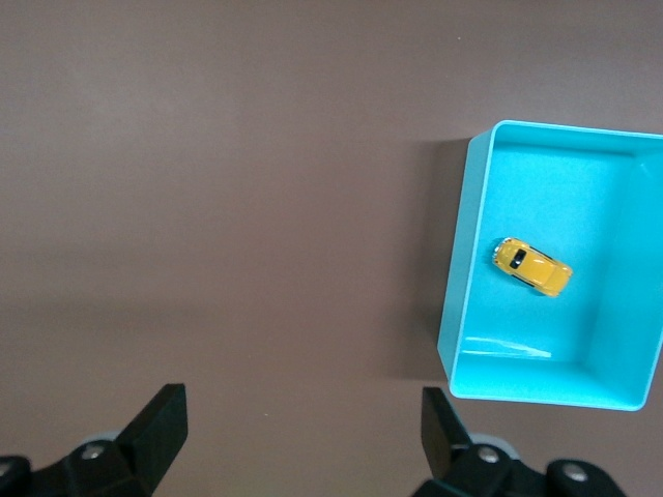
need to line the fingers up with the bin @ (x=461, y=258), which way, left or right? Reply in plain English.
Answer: To bring the tool in line with the bin @ (x=461, y=258), nudge it right.
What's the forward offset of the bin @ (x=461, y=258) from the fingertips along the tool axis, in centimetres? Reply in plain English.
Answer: Along the gripper's pointing direction, the bin @ (x=461, y=258) lies ahead of the fingertips by 33.2 cm.
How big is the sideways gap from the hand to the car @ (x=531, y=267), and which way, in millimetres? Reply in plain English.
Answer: Relative to the jaws, the side-to-side position of the car @ (x=531, y=267) is 268 mm right.
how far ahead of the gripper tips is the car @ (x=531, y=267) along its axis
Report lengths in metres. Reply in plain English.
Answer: Moving straight along its axis, the tool tip reaches the level of the car @ (x=531, y=267) after 0.348 m.
